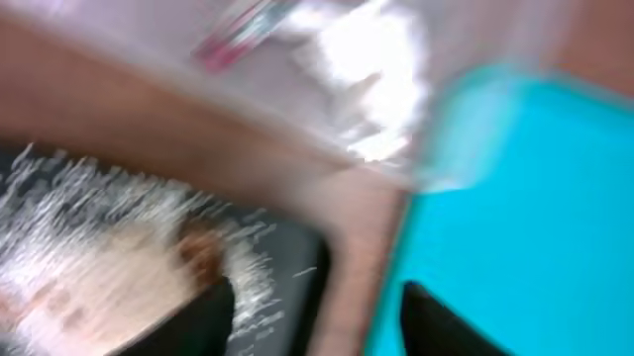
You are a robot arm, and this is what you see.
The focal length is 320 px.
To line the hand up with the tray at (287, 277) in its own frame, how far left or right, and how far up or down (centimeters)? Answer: left: 2.3 cm; down: 10.5 cm
